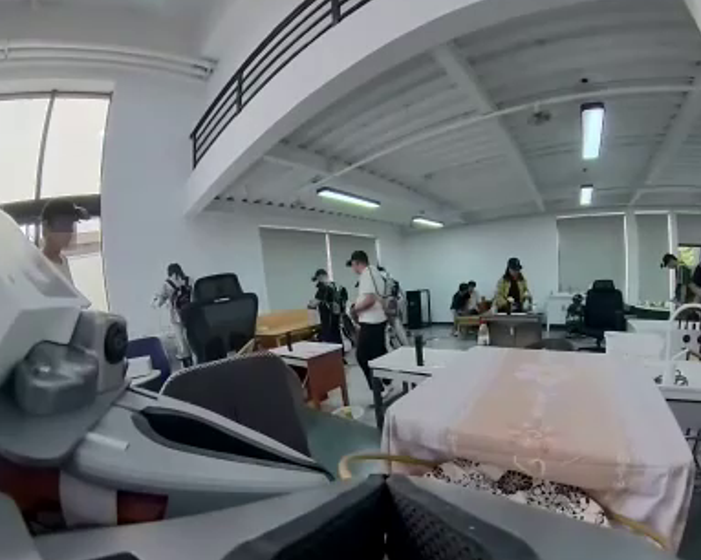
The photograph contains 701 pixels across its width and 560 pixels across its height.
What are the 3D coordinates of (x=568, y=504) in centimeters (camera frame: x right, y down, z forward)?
(38.6, 38.5, 29.6)

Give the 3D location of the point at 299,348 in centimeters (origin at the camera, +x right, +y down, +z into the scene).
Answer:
(-46.0, 59.2, 237.5)

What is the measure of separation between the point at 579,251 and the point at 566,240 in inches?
13.01

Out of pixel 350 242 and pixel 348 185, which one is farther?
pixel 350 242

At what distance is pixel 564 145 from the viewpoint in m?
2.765

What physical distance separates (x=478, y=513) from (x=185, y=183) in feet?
15.404

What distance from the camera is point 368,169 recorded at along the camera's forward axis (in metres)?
3.761

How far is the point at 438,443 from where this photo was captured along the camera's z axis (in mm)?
481

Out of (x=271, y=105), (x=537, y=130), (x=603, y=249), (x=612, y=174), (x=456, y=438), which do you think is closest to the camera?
(x=456, y=438)

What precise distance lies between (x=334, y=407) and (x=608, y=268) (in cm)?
548.0

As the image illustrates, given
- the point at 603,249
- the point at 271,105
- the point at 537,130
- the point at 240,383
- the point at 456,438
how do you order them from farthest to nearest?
the point at 603,249
the point at 537,130
the point at 271,105
the point at 240,383
the point at 456,438

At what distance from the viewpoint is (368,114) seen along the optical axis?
2.509m

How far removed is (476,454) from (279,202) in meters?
4.771

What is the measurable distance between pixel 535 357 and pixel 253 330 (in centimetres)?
169.7

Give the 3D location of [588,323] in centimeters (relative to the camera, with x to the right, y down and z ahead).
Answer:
(326.3, 45.3, 298.0)

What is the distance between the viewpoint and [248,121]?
8.102 ft

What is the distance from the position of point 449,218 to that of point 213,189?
4.230 metres

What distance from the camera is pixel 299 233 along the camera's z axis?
503.5 cm

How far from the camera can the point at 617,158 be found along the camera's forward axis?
8.858 ft

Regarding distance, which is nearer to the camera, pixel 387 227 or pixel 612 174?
pixel 612 174

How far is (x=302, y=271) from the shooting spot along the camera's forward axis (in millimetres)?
5014

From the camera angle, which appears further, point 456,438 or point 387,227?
point 387,227

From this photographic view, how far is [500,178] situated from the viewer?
3855 millimetres
